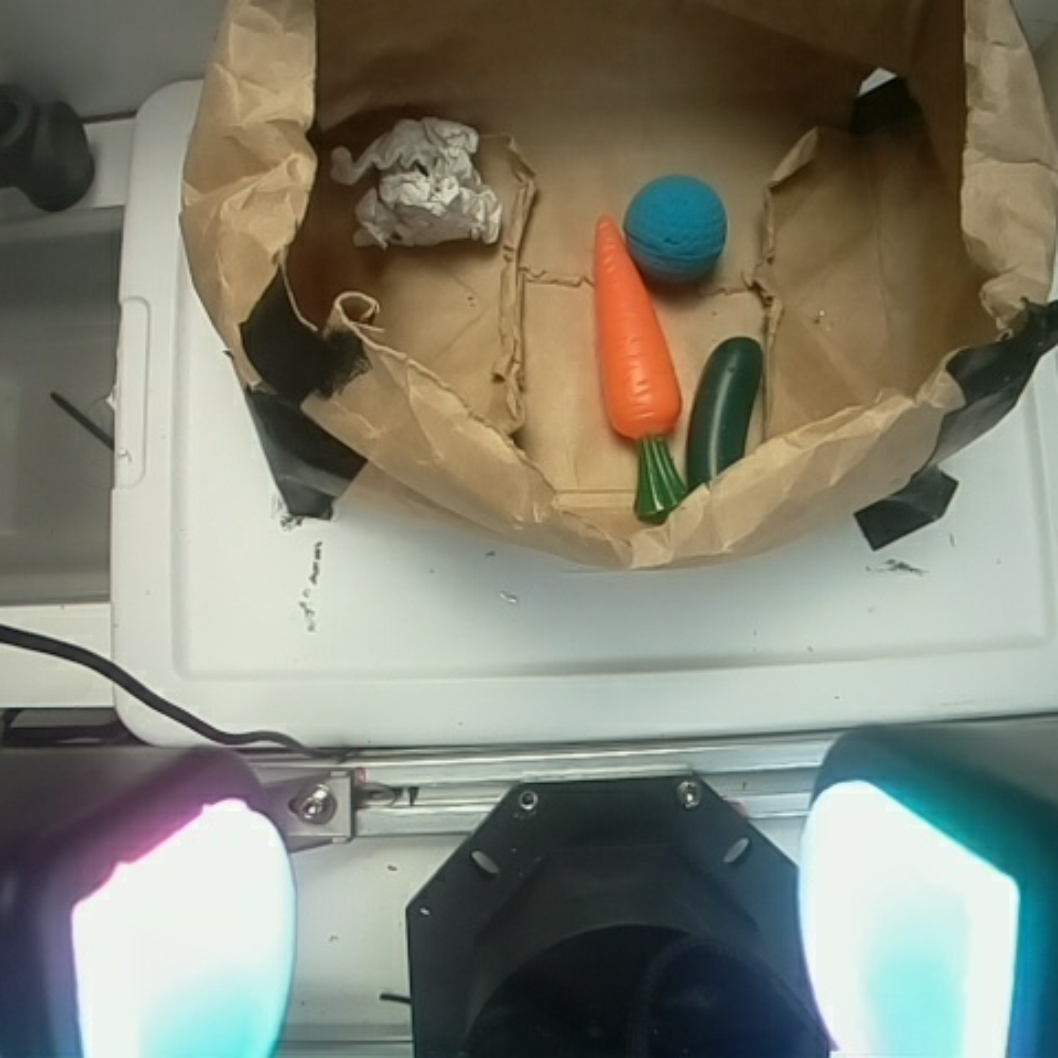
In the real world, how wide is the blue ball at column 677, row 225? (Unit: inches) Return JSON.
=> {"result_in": 1.5}
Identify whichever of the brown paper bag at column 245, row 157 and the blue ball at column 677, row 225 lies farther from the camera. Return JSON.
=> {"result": "blue ball"}
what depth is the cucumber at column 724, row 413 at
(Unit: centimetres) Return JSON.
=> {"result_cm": 28.2}
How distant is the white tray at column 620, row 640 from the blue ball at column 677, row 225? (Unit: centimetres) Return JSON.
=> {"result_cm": 16.2}
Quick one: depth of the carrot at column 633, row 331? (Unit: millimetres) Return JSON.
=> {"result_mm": 285}
